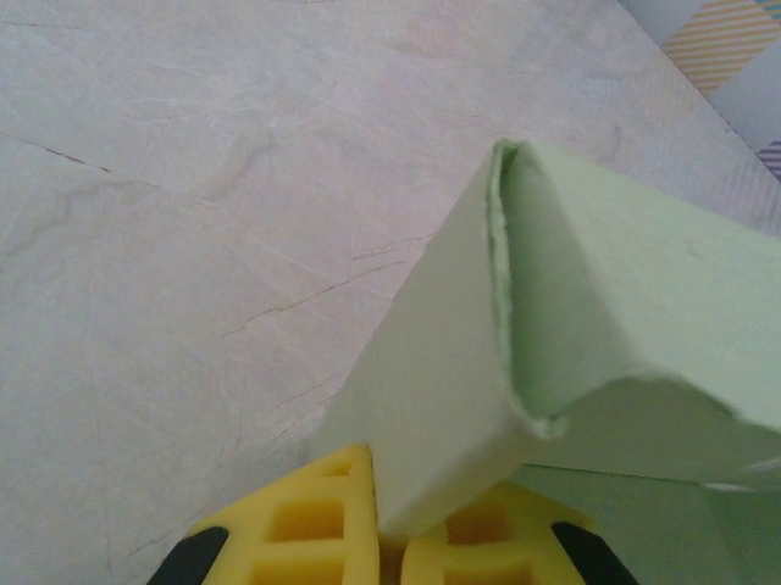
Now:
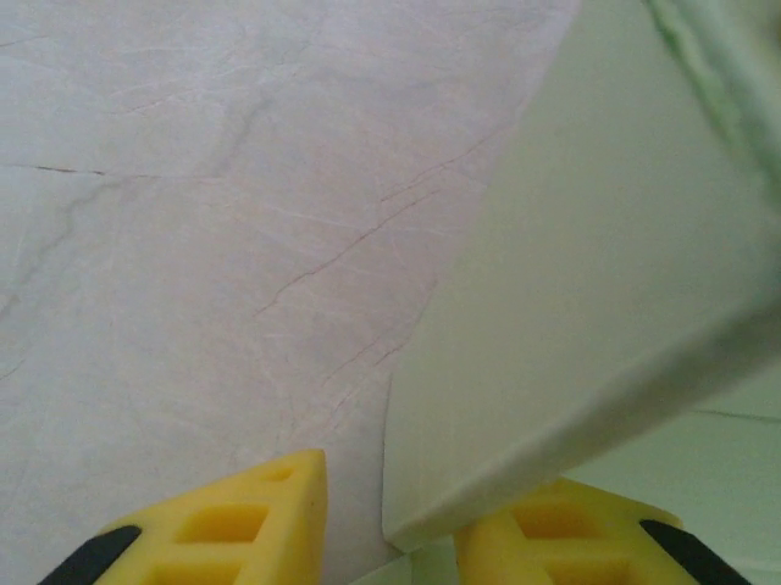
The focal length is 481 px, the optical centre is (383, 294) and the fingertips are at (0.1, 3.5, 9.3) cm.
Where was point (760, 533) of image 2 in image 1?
out of view
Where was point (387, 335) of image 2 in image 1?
[334, 380]
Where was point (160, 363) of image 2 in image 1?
[127, 361]
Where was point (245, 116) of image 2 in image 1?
[250, 152]
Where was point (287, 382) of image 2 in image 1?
[240, 402]
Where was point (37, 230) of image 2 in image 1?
[34, 209]
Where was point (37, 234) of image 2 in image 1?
[33, 213]
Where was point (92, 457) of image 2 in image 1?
[43, 437]
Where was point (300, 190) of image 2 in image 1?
[285, 233]
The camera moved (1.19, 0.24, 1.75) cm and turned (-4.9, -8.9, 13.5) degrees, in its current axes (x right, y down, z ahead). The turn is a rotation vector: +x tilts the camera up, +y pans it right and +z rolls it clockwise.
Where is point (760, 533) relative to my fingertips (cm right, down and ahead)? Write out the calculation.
Same point in image 1: out of view, so can't triangulate
Depth ~ 11.8 cm
Right of the camera ~ 9.4 cm
Down from the camera ~ 5.9 cm
From the fingertips = (right, down, depth) - fingertips = (9.4, 5.9, 11.8) - (0.1, 3.5, 9.3) = (9.3, 2.4, 2.5) cm
Between the fingers? no
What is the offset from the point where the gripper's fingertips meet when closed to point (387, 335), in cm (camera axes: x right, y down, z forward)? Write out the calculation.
Same point in image 1: (334, 380)
Lens distortion: small
Without the rotation = (334, 380) rotated by (4.9, 8.9, -13.5) degrees = (425, 339)
Shift in x = 425 - 387 = 38 px
Pixels from centre = 425 - 383 = 42 px
Depth = (focal length * move right - pixels from centre * move ahead) / shift = (481 * 1.19 - 42 * 1.75) / 38 = (572.39 - 73.5) / 38 = 498.89 / 38 = 13.1 cm
Right of the camera = (x - centre x) * depth / focal length = (387 - 383) * 13.1 / 481 = 0.1 cm
Down from the camera = (y - centre y) * depth / focal length = (335 - 294) * 13.1 / 481 = 1.1 cm
From the fingertips = (right, down, depth) - fingertips = (0.1, 1.1, 13.1) - (0.1, 3.5, 9.3) = (0.0, -2.4, 3.8) cm
Between the fingers? no
